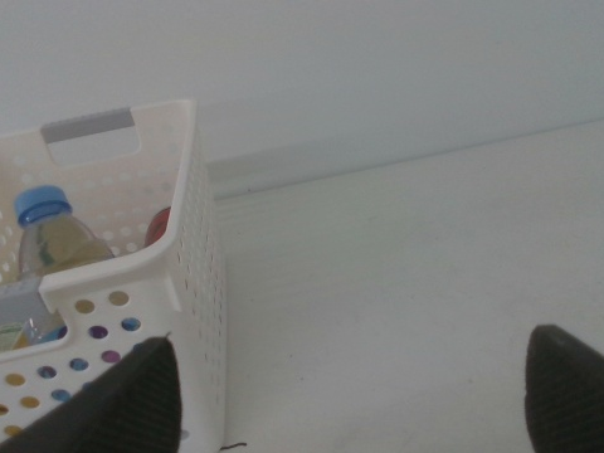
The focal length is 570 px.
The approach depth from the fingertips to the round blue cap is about 26.8 cm.
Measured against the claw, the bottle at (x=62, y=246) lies left.
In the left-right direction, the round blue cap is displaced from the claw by 20.1 cm to the left.
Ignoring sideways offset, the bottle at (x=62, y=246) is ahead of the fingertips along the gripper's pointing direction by 23.6 cm.
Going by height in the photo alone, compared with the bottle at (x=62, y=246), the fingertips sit lower.
